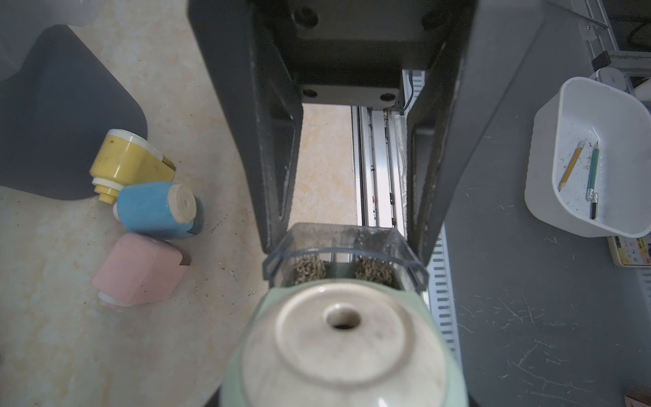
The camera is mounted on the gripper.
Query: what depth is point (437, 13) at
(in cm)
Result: 6.8cm.
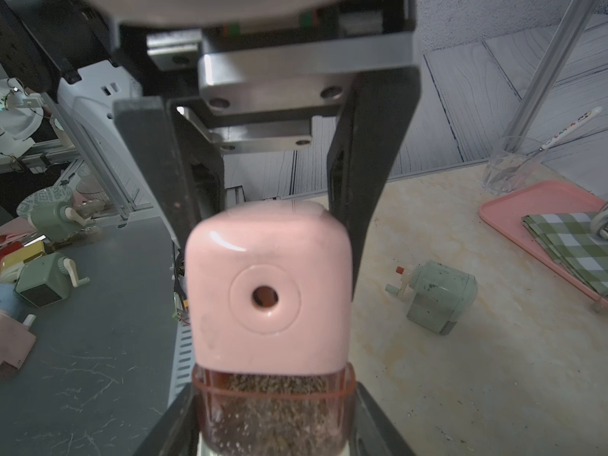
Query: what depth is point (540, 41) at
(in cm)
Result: 67.3cm.
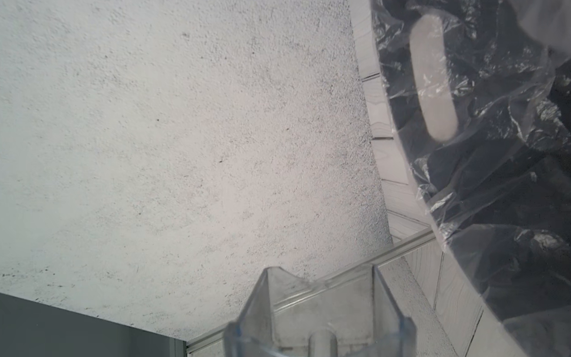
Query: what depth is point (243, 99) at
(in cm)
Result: 40.7cm.
